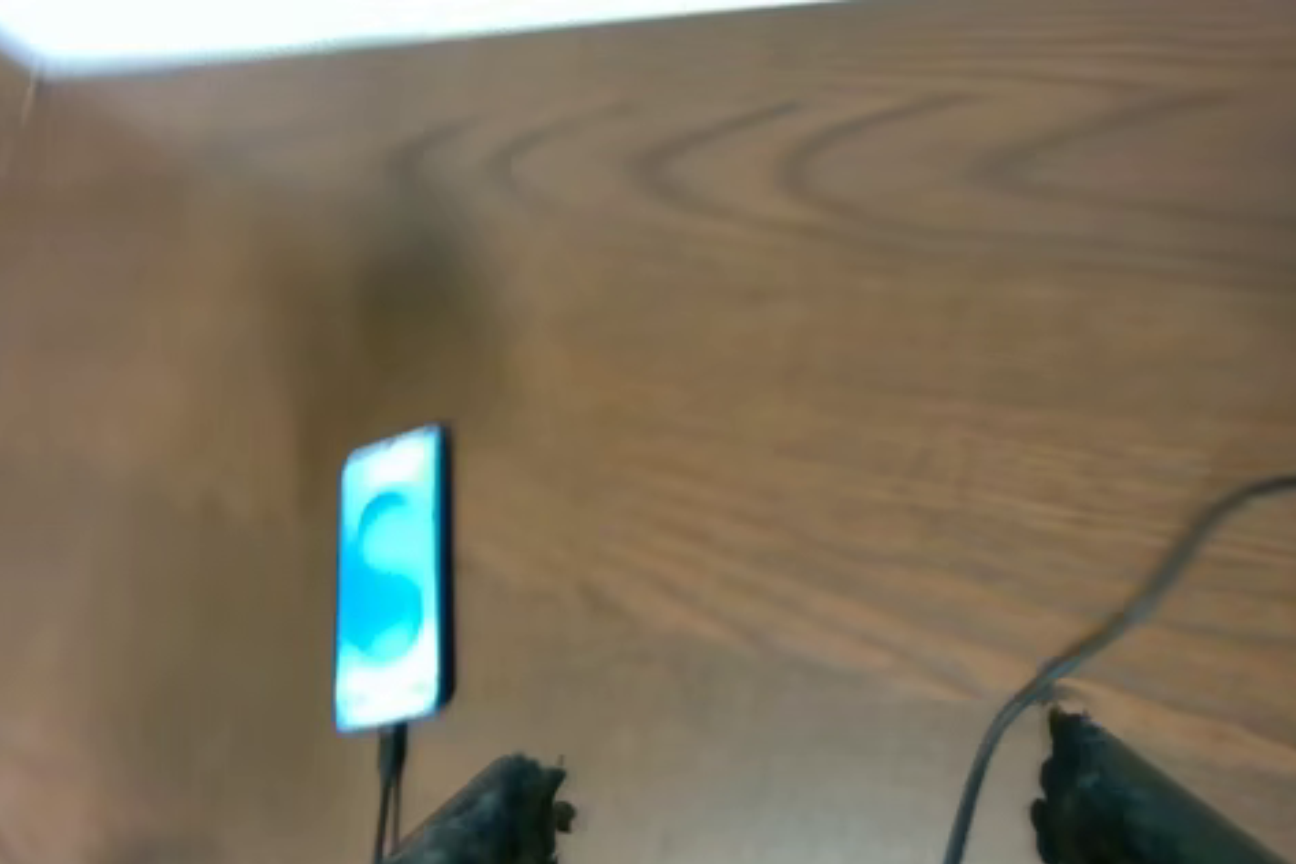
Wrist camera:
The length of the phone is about 0.159 m.
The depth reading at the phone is 0.487 m.
